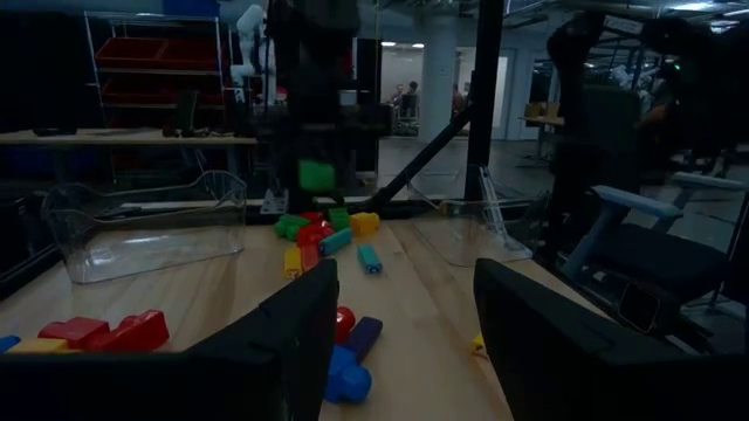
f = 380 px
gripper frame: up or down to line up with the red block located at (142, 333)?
Down.

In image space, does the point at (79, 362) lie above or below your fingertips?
Below.

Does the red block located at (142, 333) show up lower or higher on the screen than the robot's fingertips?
Lower.

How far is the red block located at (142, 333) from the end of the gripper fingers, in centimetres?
36.2cm.

